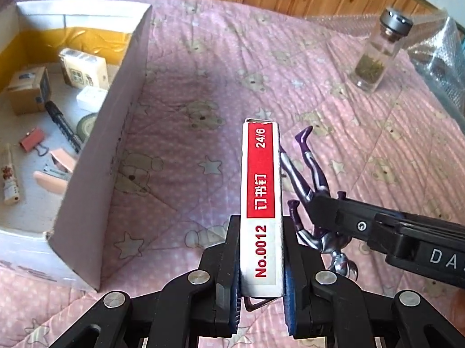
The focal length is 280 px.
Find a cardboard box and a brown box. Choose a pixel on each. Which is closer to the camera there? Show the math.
Cardboard box: at (261, 214), depth ~ 9.2 cm
Brown box: at (29, 87), depth ~ 24.5 cm
Comparison: 9.2 < 24.5
Closer to the camera: cardboard box
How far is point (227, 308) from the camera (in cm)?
6.9
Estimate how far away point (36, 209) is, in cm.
20.7
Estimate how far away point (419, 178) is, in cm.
41.7
